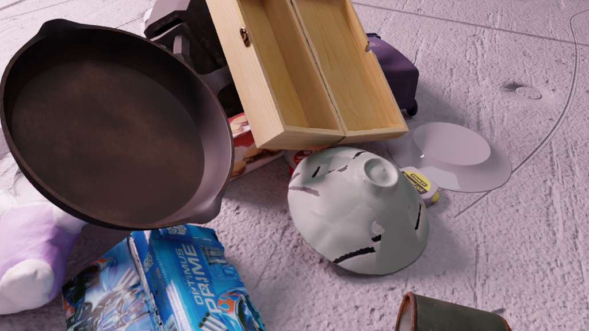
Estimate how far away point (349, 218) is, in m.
0.548
